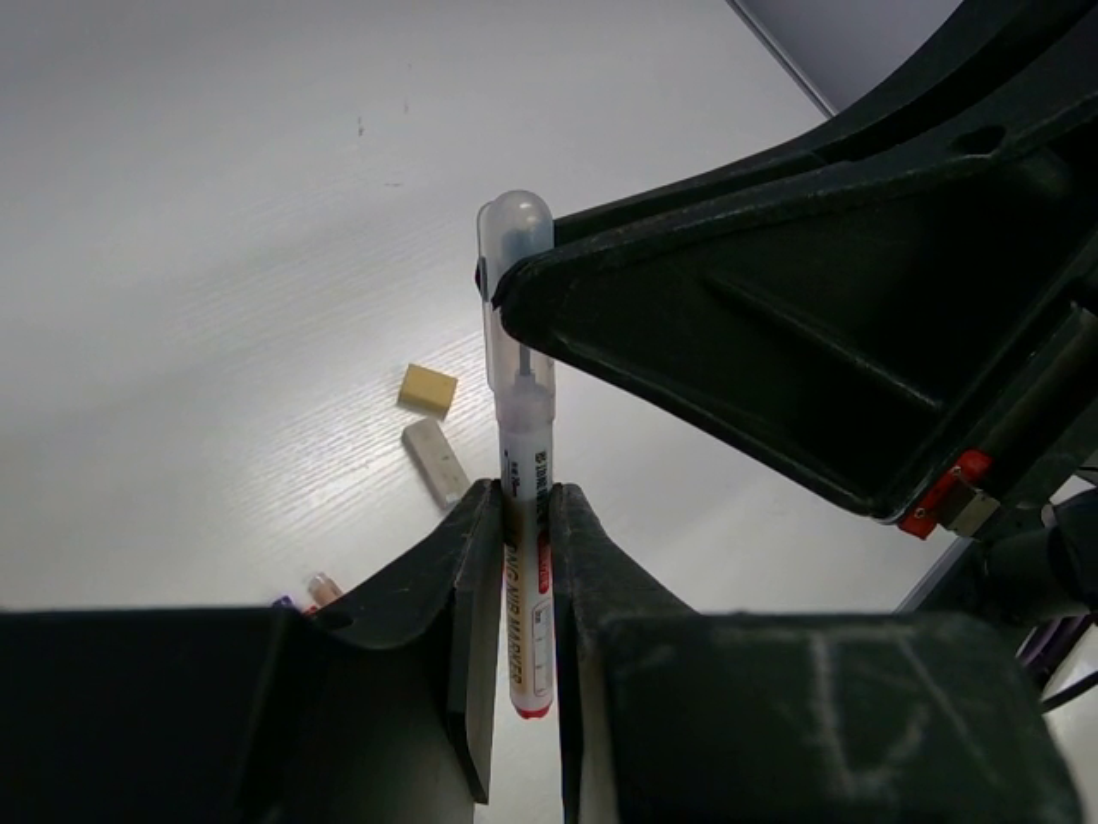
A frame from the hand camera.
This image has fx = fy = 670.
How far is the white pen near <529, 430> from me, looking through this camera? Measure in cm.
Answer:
13.2
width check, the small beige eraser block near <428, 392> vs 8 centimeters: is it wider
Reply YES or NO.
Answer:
NO
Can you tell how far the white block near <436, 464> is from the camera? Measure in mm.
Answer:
399
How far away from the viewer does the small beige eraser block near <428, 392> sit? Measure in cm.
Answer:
41.4
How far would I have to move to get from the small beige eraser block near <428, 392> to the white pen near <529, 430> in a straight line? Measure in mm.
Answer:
292
